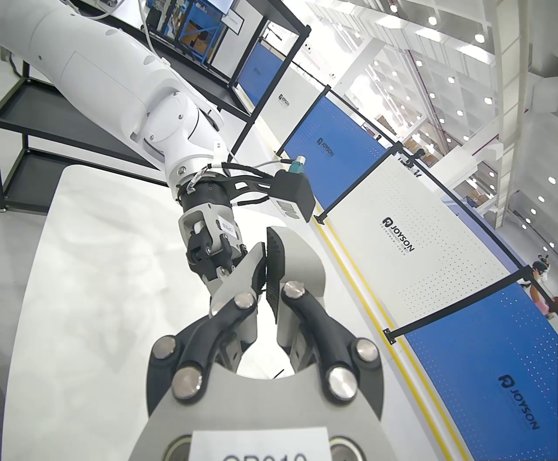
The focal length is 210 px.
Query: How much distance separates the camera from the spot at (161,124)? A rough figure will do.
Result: From the look of it, the spot at (161,124) is 0.3 meters from the camera.
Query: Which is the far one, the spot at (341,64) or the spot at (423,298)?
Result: As for the spot at (341,64) and the spot at (423,298), the farther away is the spot at (341,64).
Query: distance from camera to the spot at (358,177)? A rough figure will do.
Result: The distance from the camera to the spot at (358,177) is 1.8 meters.
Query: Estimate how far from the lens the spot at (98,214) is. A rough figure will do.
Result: In camera coordinates, the spot at (98,214) has a depth of 0.4 meters.
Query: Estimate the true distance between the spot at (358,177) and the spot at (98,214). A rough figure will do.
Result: The spot at (358,177) and the spot at (98,214) sit about 1.8 meters from each other.
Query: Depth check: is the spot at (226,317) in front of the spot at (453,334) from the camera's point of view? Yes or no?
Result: yes
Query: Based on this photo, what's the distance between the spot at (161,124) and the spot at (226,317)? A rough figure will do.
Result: The spot at (226,317) lies at a distance from the spot at (161,124) of about 0.3 meters.
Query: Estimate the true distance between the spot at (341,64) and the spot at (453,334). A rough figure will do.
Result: The estimated distance from the spot at (453,334) to the spot at (341,64) is 5.2 meters.
